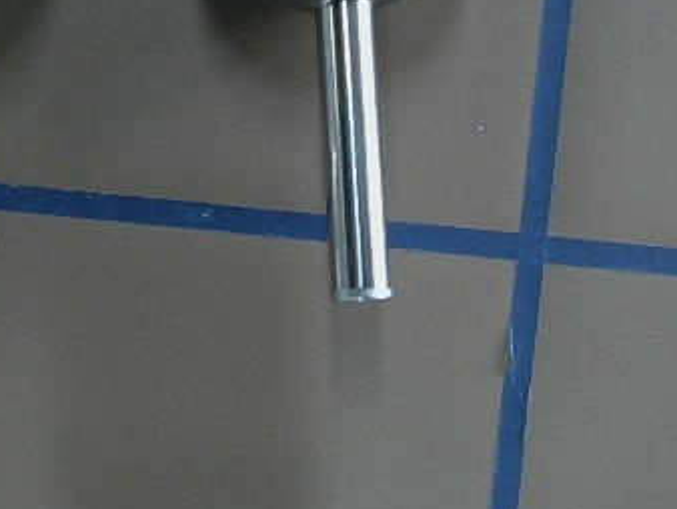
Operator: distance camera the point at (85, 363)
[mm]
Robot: The camera is 342 mm from the point at (85, 363).
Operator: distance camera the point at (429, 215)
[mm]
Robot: The camera is 331 mm from the point at (429, 215).
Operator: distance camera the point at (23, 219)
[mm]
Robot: The camera is 340 mm from the point at (23, 219).
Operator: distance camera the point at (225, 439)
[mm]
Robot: The camera is 341 mm from the point at (225, 439).
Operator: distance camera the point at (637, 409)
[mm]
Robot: The camera is 332 mm from the point at (637, 409).
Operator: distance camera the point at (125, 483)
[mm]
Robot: The camera is 344 mm from the point at (125, 483).
